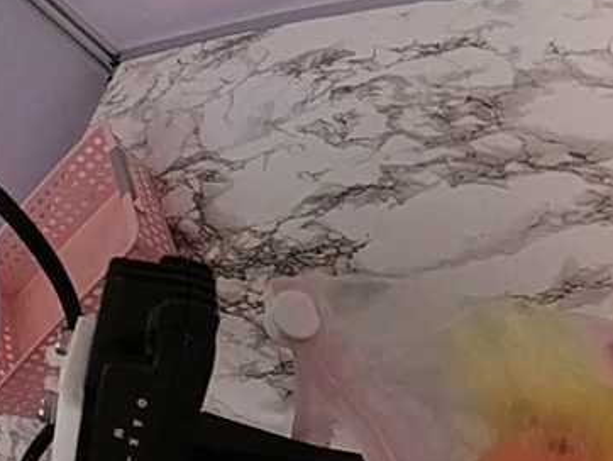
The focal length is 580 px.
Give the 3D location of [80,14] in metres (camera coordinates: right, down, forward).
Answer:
(-0.365, -0.343, 0.846)

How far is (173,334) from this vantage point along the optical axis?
0.108 m

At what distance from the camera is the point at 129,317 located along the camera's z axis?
0.361 ft

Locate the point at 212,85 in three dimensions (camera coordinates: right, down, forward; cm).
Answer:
(-11.6, -17.6, 69.3)

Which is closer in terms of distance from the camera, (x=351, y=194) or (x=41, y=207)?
(x=351, y=194)

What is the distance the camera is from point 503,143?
0.451 m

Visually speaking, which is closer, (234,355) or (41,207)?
(234,355)

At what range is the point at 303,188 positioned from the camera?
537 mm

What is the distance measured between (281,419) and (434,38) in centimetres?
37.9

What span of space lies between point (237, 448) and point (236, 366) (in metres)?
0.314

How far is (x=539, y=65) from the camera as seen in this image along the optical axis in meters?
0.466

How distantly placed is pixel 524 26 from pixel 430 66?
0.317 ft

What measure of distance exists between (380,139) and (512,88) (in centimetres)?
12.6

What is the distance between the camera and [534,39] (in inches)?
18.97

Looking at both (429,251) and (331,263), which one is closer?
(429,251)

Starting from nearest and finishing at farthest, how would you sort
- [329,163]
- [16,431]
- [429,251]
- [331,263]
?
[429,251], [331,263], [329,163], [16,431]

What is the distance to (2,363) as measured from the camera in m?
0.629

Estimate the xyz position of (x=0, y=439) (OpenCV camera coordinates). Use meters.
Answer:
(-0.388, 0.248, 0.629)

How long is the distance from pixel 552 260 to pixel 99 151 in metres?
0.503

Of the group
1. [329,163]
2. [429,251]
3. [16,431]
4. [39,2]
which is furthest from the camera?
[39,2]

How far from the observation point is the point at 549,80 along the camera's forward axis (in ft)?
1.490

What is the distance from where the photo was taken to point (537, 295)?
0.382 metres

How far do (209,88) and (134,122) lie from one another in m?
0.128
